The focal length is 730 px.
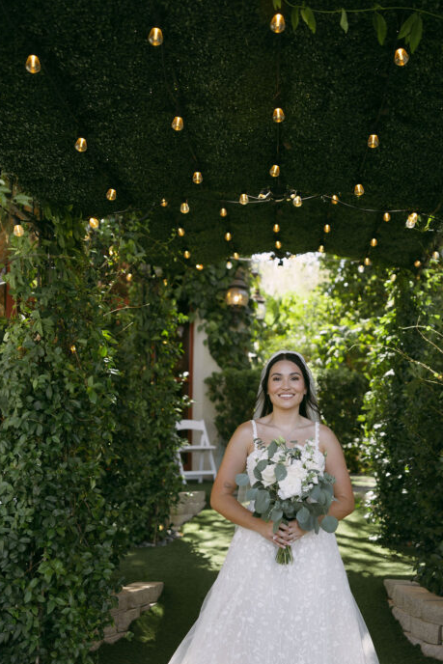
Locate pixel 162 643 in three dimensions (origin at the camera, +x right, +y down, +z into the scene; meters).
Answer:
(-0.46, 2.41, 5.52)

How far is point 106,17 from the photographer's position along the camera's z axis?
128 inches

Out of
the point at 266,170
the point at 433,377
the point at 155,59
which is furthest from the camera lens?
the point at 433,377

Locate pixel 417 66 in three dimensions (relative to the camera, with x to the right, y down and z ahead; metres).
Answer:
(0.93, -1.25, 3.56)

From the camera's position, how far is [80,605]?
175 inches

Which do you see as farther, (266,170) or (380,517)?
(380,517)

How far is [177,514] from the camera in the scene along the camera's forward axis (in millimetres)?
9206

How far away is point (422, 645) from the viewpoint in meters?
5.31

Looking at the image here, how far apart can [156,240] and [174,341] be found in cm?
190

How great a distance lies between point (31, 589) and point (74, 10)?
9.99ft

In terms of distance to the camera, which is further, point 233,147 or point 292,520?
point 233,147

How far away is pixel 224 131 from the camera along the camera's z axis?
444 centimetres

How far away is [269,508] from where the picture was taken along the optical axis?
3702mm

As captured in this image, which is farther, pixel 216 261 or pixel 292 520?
pixel 216 261

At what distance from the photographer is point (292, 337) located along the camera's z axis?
15132mm

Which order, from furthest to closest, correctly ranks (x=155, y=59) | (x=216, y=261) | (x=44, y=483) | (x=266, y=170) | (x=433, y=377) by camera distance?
(x=216, y=261) > (x=433, y=377) > (x=266, y=170) > (x=44, y=483) > (x=155, y=59)

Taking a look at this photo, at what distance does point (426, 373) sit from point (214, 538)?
11.5 ft

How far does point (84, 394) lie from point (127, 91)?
5.90 ft

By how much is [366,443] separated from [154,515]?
101 inches

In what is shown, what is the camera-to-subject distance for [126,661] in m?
5.13

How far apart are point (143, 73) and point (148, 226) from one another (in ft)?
8.67

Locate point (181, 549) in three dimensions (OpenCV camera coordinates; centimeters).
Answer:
(-45, 246, 813)

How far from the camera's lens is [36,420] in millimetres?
4304
